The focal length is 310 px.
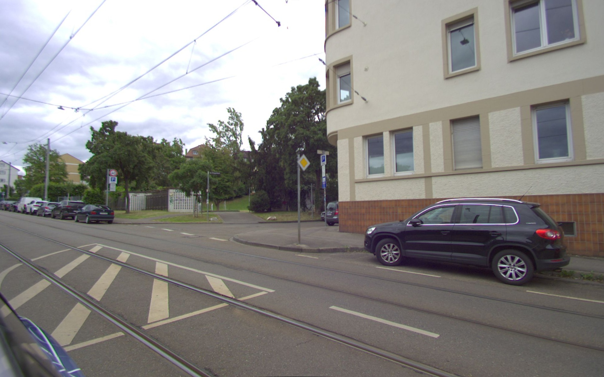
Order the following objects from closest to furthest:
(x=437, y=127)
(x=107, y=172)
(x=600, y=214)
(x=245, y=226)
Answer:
1. (x=600, y=214)
2. (x=437, y=127)
3. (x=245, y=226)
4. (x=107, y=172)

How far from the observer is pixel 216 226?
20670mm

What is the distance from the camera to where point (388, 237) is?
791cm

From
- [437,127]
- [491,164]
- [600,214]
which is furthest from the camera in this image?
[437,127]

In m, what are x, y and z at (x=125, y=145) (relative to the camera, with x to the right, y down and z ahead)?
(-16.02, -3.79, 29.25)

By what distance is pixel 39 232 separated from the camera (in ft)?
48.2

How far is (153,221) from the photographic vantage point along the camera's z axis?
948 inches

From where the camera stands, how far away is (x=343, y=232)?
43.0ft

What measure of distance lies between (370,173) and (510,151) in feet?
15.7

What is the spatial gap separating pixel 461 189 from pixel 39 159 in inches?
2867

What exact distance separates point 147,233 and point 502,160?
15.1 meters

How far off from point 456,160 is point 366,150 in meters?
3.45

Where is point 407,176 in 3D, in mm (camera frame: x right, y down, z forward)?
(4008, -383, 11444)

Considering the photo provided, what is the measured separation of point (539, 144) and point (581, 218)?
7.41 feet

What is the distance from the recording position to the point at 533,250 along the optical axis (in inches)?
241

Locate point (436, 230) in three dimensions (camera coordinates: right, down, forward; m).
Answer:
(3.12, 0.95, 7.05)

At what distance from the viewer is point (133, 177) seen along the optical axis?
34825 millimetres

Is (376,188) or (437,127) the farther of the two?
(376,188)

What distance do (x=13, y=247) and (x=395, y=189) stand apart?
12.8m

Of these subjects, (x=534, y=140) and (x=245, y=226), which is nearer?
(x=534, y=140)

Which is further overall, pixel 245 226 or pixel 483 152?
pixel 245 226

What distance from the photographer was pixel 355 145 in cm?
1294

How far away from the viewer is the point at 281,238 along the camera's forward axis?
11.8 metres
